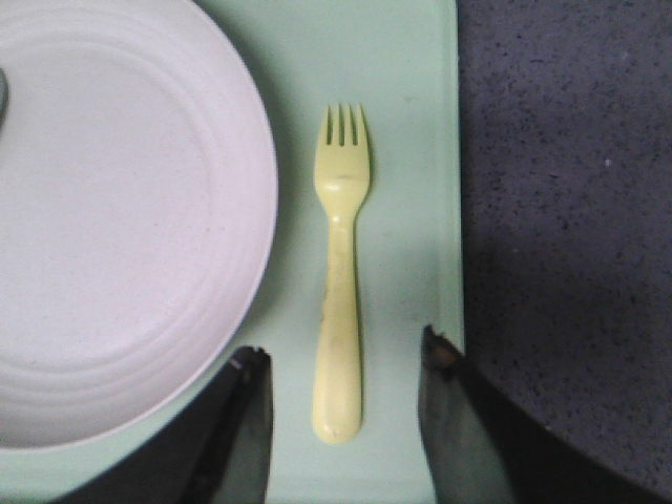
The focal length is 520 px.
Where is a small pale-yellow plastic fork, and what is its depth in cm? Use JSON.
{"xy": [341, 156], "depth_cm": 24.4}
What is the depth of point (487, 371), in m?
0.235
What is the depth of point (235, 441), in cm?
8.4
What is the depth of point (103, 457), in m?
0.243
